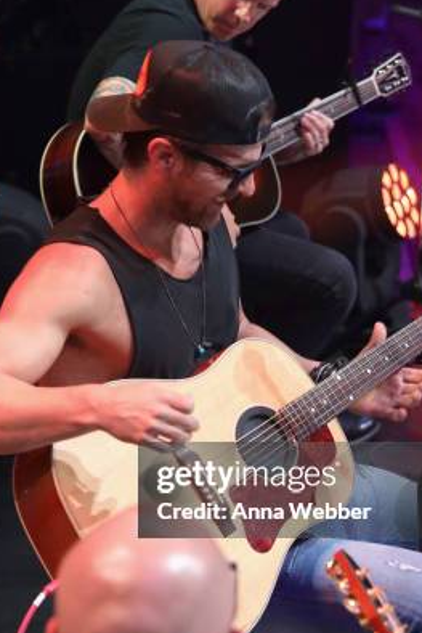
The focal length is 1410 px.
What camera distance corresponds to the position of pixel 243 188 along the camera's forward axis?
320cm

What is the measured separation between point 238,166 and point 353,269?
2.40 m

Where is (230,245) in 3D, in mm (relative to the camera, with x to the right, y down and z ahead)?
(47, -173, 3411)

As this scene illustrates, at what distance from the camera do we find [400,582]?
298cm

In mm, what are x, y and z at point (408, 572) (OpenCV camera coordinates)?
(423, 548, 3009)

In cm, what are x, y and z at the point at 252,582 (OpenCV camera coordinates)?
(9, 56, 295)

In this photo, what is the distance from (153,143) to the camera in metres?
2.96

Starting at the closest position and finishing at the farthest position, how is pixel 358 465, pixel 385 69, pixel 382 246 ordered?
pixel 358 465 → pixel 385 69 → pixel 382 246

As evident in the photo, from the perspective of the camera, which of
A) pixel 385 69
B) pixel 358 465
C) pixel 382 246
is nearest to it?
pixel 358 465

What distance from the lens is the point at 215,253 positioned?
3.32 meters

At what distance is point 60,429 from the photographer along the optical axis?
2.73 metres

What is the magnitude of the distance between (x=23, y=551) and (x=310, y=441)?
5.26ft

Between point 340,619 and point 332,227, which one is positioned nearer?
point 340,619

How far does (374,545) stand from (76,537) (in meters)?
0.67

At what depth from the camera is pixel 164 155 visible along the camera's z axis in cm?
297

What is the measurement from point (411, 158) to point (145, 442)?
15.4ft

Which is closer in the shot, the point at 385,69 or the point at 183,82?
the point at 183,82

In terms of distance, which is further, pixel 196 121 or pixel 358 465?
pixel 358 465

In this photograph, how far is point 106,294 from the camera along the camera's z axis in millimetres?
2981

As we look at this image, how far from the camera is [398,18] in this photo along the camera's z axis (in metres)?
8.38

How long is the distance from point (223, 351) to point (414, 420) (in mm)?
2144

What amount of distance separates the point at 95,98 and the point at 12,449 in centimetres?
149

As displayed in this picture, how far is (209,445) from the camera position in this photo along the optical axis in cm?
298
